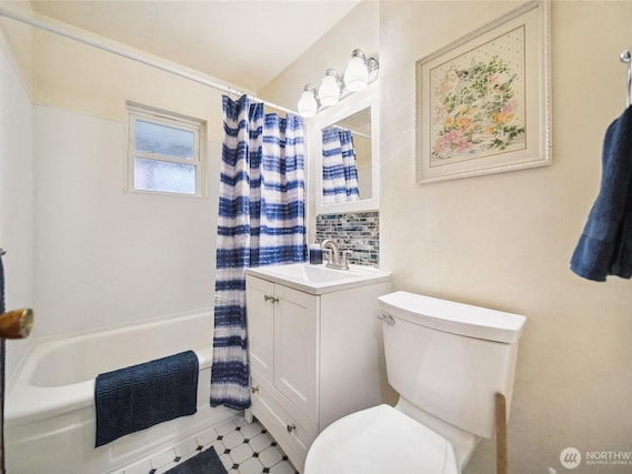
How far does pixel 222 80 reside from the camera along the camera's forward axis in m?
2.28

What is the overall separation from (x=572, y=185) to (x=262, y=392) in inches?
62.0

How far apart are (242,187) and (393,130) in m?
0.91

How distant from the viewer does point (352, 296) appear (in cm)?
114

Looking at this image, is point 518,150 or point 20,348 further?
point 20,348

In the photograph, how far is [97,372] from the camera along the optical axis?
1725 mm

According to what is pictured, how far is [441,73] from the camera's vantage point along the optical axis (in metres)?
1.13

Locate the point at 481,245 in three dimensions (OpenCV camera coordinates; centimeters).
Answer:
(63, 3, 103)

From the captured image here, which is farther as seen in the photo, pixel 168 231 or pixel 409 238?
pixel 168 231

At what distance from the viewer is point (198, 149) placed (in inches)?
89.6

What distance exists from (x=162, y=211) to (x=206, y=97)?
1.05m

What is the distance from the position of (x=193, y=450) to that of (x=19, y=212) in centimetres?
157

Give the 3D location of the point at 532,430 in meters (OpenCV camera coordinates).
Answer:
(0.74, 0.67, 0.93)

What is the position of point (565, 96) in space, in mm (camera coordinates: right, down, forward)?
(781, -443, 854)

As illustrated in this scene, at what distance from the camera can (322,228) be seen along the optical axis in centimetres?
182

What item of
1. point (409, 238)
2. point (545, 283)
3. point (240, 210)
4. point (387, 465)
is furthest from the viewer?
point (240, 210)

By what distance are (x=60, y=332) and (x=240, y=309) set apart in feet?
4.04

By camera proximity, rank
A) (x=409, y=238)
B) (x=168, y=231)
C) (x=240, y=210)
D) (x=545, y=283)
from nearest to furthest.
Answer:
(x=545, y=283)
(x=409, y=238)
(x=240, y=210)
(x=168, y=231)

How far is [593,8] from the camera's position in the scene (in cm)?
81

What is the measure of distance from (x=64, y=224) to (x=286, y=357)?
1728mm

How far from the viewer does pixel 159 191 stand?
2.04m

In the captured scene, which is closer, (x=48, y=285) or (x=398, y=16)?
(x=398, y=16)

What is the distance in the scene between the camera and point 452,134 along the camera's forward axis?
1100 mm
